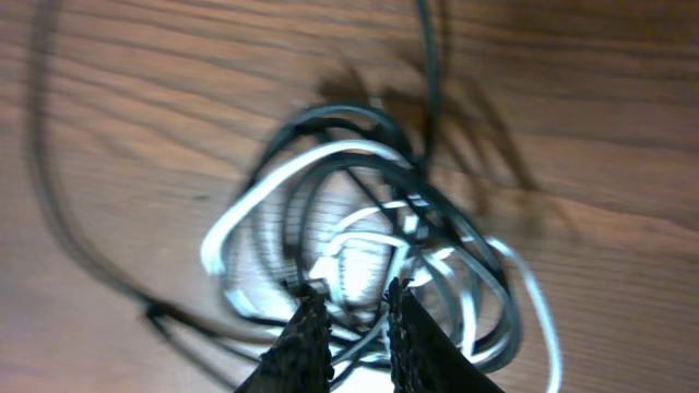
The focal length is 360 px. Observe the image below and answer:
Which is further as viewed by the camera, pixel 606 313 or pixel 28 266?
pixel 28 266

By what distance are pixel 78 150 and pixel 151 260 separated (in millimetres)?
79

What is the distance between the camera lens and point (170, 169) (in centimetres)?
20.1

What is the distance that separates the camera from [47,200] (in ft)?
0.740

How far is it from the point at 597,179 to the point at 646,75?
0.149 feet

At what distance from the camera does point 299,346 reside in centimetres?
7.1

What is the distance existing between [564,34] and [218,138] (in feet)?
0.556

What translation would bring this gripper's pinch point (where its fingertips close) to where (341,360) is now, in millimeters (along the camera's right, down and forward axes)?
(-2, 54, 94)

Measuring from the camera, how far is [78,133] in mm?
208

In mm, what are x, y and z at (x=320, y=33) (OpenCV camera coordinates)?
(-12, -76, 167)

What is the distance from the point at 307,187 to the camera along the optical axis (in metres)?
0.182

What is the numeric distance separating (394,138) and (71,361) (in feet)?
0.935

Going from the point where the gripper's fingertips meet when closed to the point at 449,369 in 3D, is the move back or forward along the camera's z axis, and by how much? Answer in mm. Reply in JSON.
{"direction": "back", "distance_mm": 37}

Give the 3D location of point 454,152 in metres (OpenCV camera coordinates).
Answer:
(0.051, -0.020, 0.167)

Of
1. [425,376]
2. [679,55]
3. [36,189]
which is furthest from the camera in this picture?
[36,189]

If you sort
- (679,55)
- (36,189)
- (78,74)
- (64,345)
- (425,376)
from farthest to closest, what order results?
(64,345) > (36,189) > (78,74) > (679,55) > (425,376)

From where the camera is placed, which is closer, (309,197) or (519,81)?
(519,81)

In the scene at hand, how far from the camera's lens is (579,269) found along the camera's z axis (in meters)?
0.168

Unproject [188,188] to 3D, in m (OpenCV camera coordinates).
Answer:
(-0.090, -0.004, 0.201)

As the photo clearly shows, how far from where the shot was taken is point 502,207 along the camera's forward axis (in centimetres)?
16.9

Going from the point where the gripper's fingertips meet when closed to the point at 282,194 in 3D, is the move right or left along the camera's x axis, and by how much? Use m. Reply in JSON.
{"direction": "left", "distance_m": 0.034}

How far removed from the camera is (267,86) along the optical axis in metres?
0.178

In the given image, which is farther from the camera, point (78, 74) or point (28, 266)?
point (28, 266)

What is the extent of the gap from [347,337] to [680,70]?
191 mm

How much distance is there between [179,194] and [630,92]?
0.227 metres

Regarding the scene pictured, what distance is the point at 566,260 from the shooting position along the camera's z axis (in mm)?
168

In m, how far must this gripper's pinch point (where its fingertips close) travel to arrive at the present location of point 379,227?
0.089
